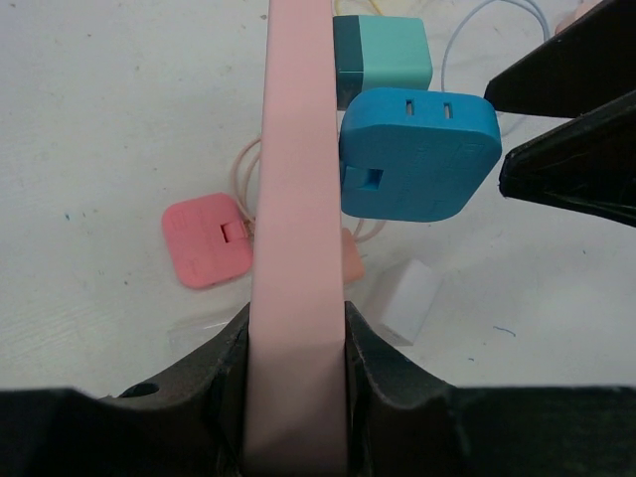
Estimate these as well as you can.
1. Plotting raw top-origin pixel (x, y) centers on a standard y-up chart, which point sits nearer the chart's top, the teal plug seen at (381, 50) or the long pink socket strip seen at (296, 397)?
the long pink socket strip
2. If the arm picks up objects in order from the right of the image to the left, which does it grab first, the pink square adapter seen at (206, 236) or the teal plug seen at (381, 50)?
the teal plug
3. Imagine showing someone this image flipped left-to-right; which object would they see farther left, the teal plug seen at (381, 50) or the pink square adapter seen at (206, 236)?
the teal plug
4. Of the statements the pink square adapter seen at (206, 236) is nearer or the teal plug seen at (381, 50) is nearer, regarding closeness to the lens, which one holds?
the teal plug is nearer
